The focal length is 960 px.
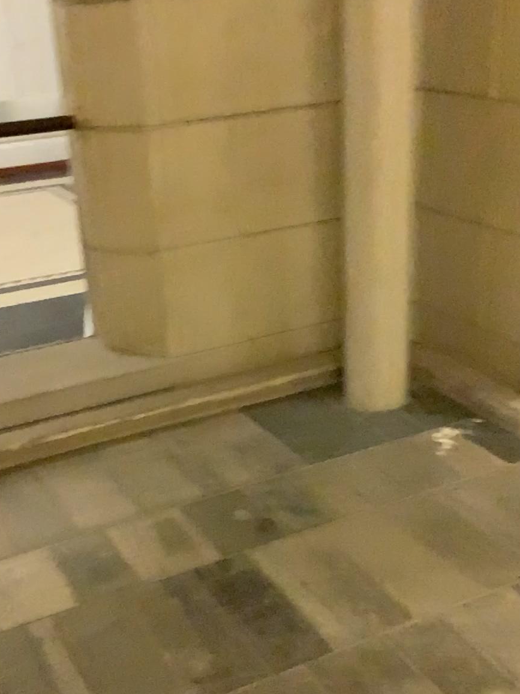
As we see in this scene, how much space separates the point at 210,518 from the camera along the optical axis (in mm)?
2611

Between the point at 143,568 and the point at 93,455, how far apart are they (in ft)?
2.20

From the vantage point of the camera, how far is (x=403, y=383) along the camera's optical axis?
11.2 feet

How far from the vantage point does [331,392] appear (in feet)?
11.1

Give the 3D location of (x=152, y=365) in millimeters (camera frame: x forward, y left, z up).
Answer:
(3378, 382, -66)

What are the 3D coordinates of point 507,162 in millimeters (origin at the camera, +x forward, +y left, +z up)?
(3251, -832, 618)

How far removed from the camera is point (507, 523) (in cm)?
251

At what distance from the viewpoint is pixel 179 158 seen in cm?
320

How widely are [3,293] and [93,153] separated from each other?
1553 millimetres

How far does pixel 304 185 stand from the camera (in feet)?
11.3

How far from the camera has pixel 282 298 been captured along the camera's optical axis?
3537 mm

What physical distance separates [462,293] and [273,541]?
1.52 meters

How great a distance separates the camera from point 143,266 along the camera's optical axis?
3304mm

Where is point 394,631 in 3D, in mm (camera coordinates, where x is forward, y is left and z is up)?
(2119, -301, -633)

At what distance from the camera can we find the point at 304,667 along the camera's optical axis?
6.62ft
